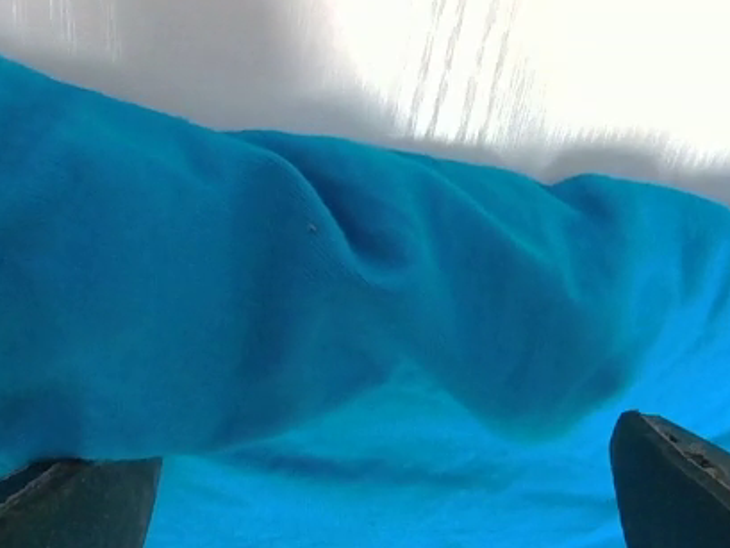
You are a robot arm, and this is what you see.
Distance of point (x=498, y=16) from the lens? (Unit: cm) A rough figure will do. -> 13 cm
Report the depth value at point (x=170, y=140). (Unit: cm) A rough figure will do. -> 12 cm
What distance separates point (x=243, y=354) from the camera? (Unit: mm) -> 133 mm
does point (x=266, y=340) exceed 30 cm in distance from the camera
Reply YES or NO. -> NO
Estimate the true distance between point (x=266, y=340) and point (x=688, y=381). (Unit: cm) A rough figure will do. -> 11 cm
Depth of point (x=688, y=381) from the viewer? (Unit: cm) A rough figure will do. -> 19 cm
